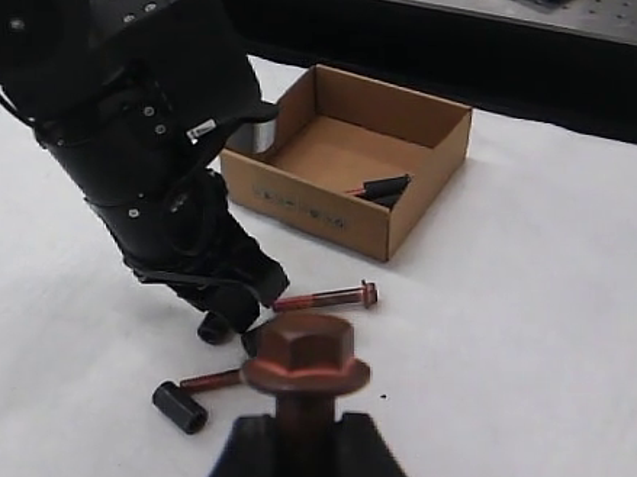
(1) Is it the upright bolt near (303, 360) or the cardboard box near (408, 215) that's farther from the camera?
Solution: The cardboard box.
(2) Is it the spot at pixel (224, 2) or the spot at pixel (296, 102) that's farther from the camera?
Solution: The spot at pixel (224, 2).
(3) Is it the spot at pixel (482, 171) or the spot at pixel (518, 440) that's farther from the camera?
Solution: The spot at pixel (482, 171).
(4) Is it the spot at pixel (512, 238) or the spot at pixel (604, 118) that's farther from the camera?
Solution: The spot at pixel (604, 118).
(5) What's the distance to the spot at pixel (138, 167) from the camera position (cm)? Roughly is fine. Say it as you would aloud.
Solution: Thirty-five centimetres.
(6) Using depth, how far is the cardboard box near (408, 215) from the spot at pixel (512, 238) (cm)? Roughly is fine. Say it as you would aloud.
Solution: Eight centimetres.
(7) How long would a straight line from the upright bolt near (303, 360) to the spot at pixel (482, 171) be (cm)? Roughly is fine. Say it as you would aloud.
Solution: Fifty-two centimetres.
(8) From the spot at pixel (604, 118), how far is the spot at pixel (518, 440) (cm)? Roughly is fine. Say it as you would aloud.
Solution: Thirty-seven centimetres.
